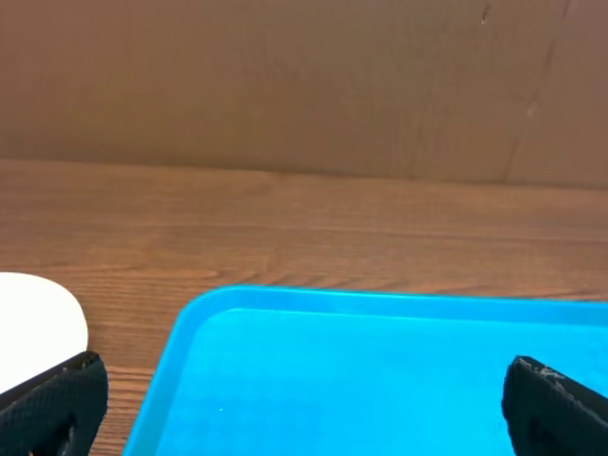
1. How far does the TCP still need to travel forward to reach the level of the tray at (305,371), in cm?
15.1cm
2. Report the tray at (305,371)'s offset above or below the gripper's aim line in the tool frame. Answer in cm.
down 15.2cm
